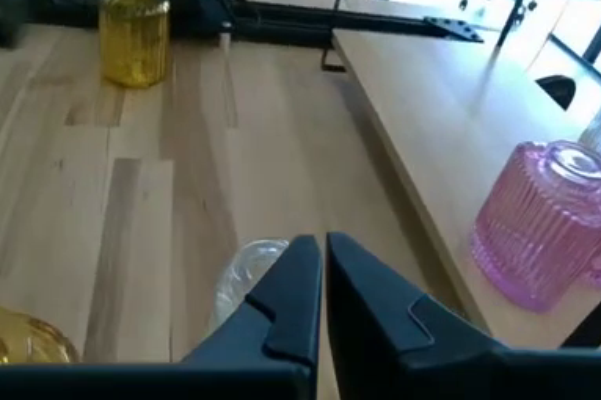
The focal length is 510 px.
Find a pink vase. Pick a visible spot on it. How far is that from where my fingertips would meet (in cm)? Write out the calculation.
Where the fingertips would meet: at (322, 255), depth ≈ 10.9 cm
Pink vase: at (548, 217), depth ≈ 25.1 cm
Forward = object depth − fingertip depth = 25.1 − 10.9 = 14.2 cm
Right of the fingertips ≈ 12.6 cm
Down from the fingertips ≈ 0.6 cm
Total distance = √(forward² + right² + down²) = √(14.2² + 12.6² + 0.6²) = 19.0 cm
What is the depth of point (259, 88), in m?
0.51
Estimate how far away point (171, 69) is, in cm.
50.7
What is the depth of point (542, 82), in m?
0.54
